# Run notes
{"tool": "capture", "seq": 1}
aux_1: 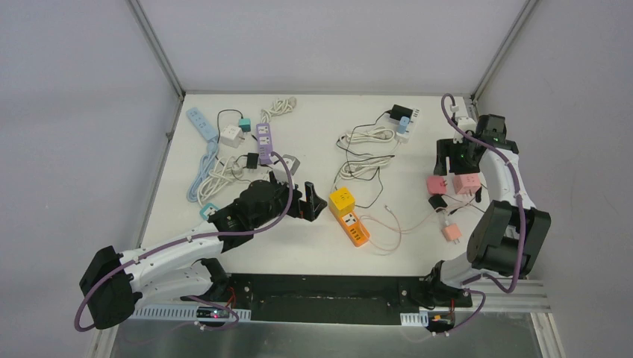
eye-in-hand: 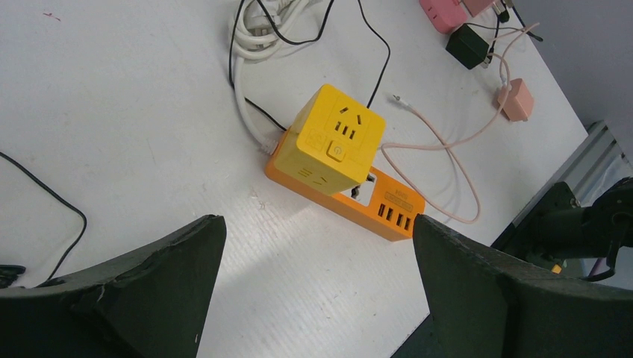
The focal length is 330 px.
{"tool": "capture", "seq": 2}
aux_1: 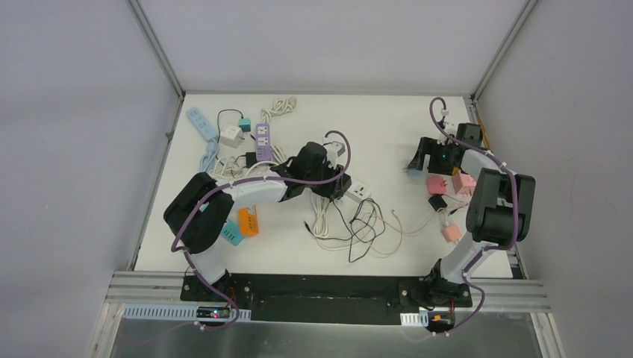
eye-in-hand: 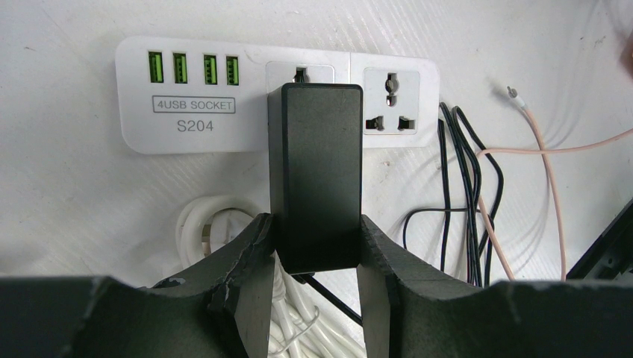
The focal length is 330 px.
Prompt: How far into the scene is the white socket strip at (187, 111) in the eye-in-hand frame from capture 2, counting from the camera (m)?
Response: Relative to the camera, the white socket strip at (187, 111) in the eye-in-hand frame from capture 2 sits at a depth of 0.158 meters.

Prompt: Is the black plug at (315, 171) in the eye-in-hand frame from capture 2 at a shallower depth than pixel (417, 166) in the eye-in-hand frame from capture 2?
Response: Yes.

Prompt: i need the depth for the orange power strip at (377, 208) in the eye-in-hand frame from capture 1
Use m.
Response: The orange power strip at (377, 208) in the eye-in-hand frame from capture 1 is at a depth of 0.299 meters.

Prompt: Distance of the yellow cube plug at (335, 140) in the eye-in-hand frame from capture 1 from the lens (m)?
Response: The camera sees the yellow cube plug at (335, 140) in the eye-in-hand frame from capture 1 at a depth of 0.227 meters.

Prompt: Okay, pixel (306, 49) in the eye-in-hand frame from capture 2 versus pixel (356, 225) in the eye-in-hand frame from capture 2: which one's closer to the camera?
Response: Pixel (306, 49) in the eye-in-hand frame from capture 2 and pixel (356, 225) in the eye-in-hand frame from capture 2 differ in depth, and the closer of them is pixel (356, 225) in the eye-in-hand frame from capture 2.

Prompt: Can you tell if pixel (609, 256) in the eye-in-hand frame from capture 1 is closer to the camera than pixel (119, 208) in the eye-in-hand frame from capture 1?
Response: No.

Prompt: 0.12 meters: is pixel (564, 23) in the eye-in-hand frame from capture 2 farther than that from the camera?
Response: Yes.

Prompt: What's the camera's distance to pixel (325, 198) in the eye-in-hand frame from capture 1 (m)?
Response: The distance between the lens and pixel (325, 198) in the eye-in-hand frame from capture 1 is 0.292 meters.

